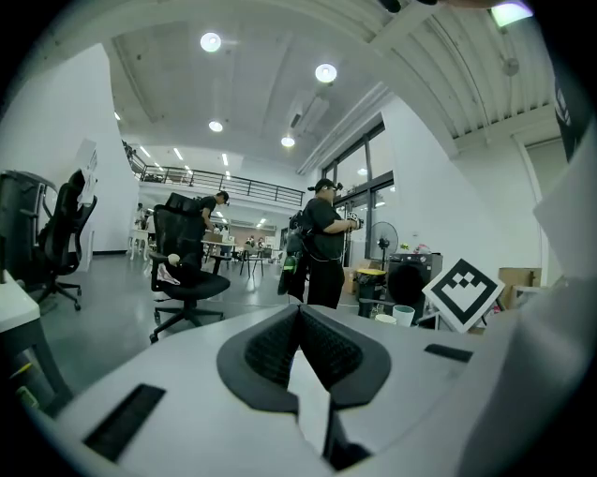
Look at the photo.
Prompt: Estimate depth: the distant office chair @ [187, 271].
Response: 0.87 m.

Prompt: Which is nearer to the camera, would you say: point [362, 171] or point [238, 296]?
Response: Point [238, 296].

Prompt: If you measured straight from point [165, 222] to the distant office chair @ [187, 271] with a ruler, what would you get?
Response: 0.51 m.

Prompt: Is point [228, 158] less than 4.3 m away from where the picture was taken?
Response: Nope.

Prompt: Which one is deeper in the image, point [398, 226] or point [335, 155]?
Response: Point [335, 155].

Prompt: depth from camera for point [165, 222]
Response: 0.95 m.

